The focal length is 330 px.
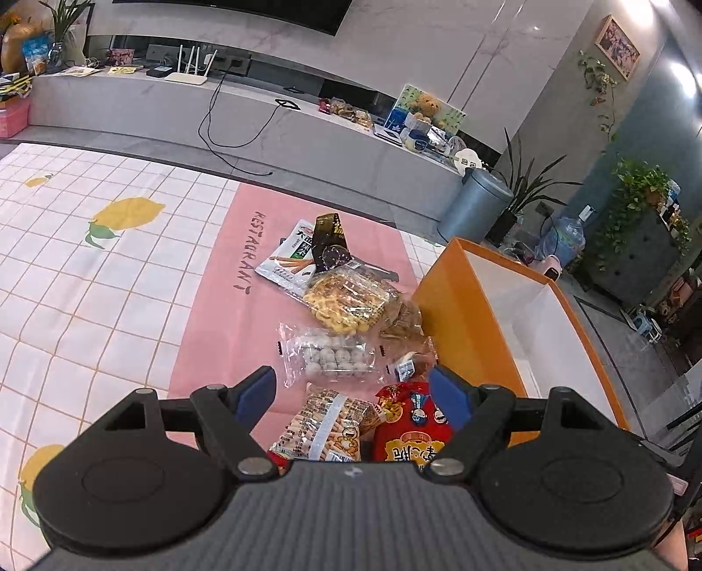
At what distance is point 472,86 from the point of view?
1474 mm

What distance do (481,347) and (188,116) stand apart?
154.7 centimetres

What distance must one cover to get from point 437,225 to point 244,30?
147.9 centimetres

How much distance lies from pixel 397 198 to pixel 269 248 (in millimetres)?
1363

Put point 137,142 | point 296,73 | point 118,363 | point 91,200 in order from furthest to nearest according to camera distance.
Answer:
point 296,73
point 137,142
point 91,200
point 118,363

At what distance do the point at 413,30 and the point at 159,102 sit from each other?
1.288 meters

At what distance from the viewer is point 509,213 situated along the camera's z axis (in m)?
1.841

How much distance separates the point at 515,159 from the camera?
1787 mm

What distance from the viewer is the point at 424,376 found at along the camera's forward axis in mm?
346

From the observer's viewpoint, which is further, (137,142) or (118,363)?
(137,142)

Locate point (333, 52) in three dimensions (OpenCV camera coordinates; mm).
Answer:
(-102, -1200, 1322)

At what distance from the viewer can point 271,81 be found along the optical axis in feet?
4.651

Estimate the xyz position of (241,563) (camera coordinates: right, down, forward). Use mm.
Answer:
(-18, 43, 37)

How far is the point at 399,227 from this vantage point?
155.0cm

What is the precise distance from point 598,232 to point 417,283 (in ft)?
8.462

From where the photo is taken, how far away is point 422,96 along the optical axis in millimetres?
1494

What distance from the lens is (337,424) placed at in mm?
238

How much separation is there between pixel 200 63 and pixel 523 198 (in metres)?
1.975

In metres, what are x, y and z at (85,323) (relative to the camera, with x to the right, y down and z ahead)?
(-0.258, 0.029, 0.237)

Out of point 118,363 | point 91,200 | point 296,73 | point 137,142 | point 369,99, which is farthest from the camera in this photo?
point 369,99

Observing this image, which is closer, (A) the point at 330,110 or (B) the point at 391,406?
(B) the point at 391,406

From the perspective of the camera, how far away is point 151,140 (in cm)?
126.7

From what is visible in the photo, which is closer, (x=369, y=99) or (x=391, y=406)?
(x=391, y=406)
